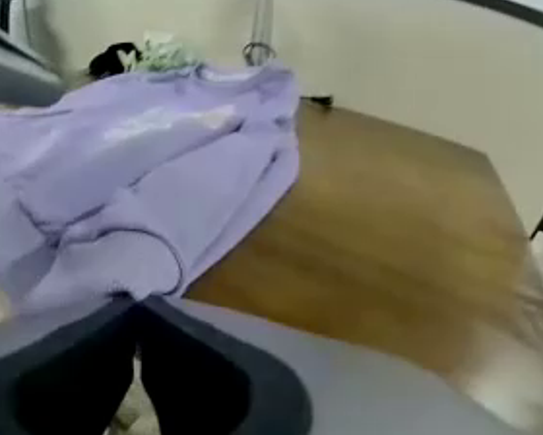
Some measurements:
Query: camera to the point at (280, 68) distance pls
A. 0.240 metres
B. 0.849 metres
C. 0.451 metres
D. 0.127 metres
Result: C
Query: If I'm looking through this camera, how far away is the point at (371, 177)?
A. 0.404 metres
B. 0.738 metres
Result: A
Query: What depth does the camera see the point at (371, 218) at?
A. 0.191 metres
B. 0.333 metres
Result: B
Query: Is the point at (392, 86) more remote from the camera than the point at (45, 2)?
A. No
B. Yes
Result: A
